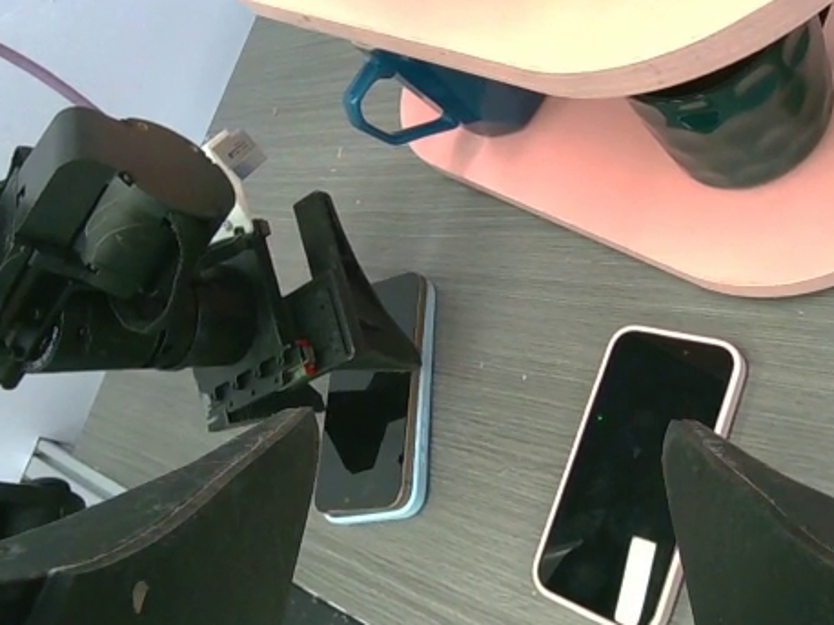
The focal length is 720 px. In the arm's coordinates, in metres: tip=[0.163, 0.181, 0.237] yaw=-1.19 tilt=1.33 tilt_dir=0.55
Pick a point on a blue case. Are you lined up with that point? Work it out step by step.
Blue case: at (425, 390)
Going straight down, the gripper lands at: (776, 557)
Offset right in the picture: about -0.199 m
Offset up in the picture: about 0.116 m
Picture right, in the arm's axes = (cos(yaw), sin(yaw)) = (cos(-1.19), sin(-1.19)) = (0.372, -0.928)
Picture up, in the arm's axes = (-sin(yaw), cos(yaw)) = (0.928, 0.372)
Move = offset right * picture right + offset up * picture up = -0.199 * (0.372, -0.928) + 0.116 * (0.928, 0.372) = (0.034, 0.228) m
New position = tip + move = (0.163, 0.181) + (0.034, 0.228) = (0.197, 0.409) m
Distance to move = sqrt(0.034^2 + 0.228^2) = 0.231 m
Lined up (within 0.02 m)? 0.231 >= 0.02, so no
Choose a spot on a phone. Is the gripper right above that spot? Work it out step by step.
Phone: at (366, 418)
Going straight down, the gripper lands at: (776, 557)
Offset right in the picture: about -0.240 m
Offset up in the picture: about 0.103 m
Picture right, in the arm's axes = (cos(yaw), sin(yaw)) = (cos(-1.19), sin(-1.19)) = (0.372, -0.928)
Picture up, in the arm's axes = (-sin(yaw), cos(yaw)) = (0.928, 0.372)
Move = offset right * picture right + offset up * picture up = -0.240 * (0.372, -0.928) + 0.103 * (0.928, 0.372) = (0.006, 0.261) m
New position = tip + move = (0.163, 0.181) + (0.006, 0.261) = (0.169, 0.442) m
Distance to move = sqrt(0.006^2 + 0.261^2) = 0.261 m
Lined up (within 0.02 m)? 0.261 >= 0.02, so no
